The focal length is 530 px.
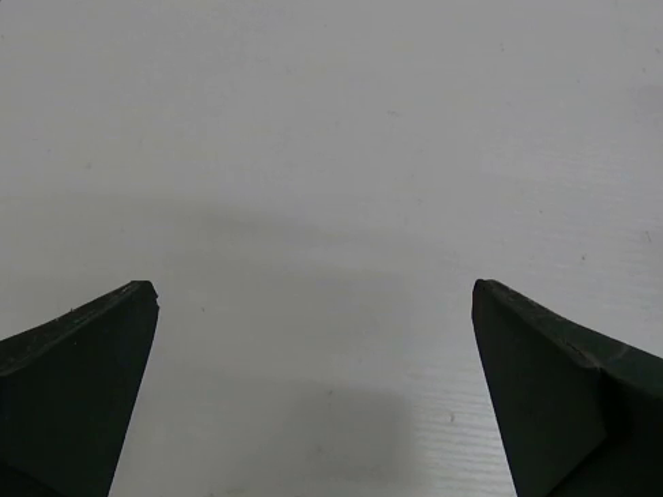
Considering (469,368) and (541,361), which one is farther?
(469,368)

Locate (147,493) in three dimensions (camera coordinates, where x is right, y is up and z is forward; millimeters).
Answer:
(-65, -86, 188)

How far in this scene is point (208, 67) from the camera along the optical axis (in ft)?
0.96

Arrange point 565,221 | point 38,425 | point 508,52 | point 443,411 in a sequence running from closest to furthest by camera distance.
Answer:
point 38,425, point 443,411, point 565,221, point 508,52

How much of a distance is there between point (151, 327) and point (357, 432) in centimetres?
8.9

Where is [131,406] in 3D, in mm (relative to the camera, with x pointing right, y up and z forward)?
(-51, -40, 135)

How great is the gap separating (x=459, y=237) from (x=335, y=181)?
6.3cm

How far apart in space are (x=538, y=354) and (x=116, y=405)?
94 millimetres

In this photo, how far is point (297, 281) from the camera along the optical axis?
0.23 meters

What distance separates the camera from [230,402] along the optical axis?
0.20m

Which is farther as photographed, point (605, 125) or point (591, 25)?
point (591, 25)

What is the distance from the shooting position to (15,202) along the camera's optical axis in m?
0.25

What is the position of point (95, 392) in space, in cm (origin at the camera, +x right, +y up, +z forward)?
(-5.0, -3.1, 11.4)

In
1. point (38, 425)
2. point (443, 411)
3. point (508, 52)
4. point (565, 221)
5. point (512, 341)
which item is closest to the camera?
point (38, 425)

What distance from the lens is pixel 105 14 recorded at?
315 millimetres

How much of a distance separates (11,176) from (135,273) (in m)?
0.09

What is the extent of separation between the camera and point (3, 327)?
21.9 cm

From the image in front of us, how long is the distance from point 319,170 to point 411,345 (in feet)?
0.31

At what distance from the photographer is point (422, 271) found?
229mm

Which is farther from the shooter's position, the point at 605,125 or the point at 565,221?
the point at 605,125

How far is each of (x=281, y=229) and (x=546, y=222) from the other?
12.0 centimetres

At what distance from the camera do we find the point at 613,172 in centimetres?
25.4

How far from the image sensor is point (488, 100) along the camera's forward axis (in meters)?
0.28
